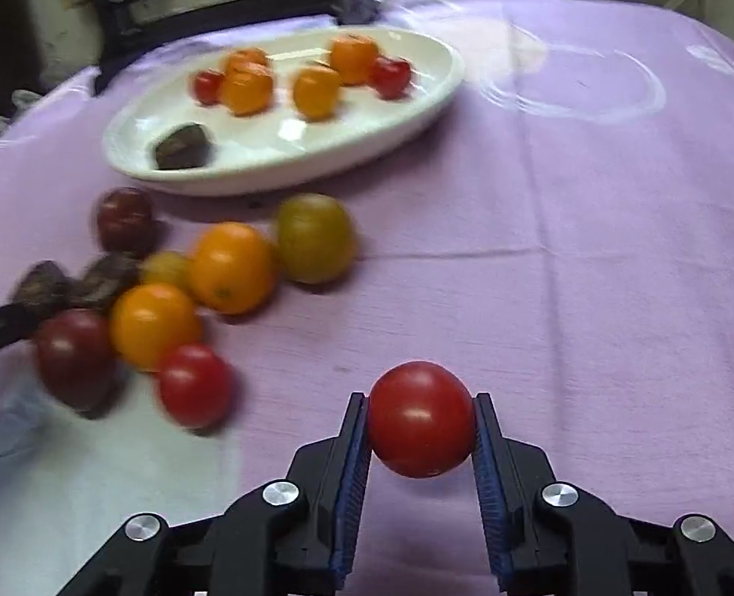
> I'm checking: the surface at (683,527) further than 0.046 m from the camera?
Yep.
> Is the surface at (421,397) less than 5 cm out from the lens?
Nope.
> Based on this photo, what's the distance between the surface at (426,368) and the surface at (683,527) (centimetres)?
7.2 cm.
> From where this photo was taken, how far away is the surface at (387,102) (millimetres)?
302 mm.
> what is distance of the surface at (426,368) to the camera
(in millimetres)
115 mm.
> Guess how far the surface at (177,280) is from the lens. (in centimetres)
19.1 cm.
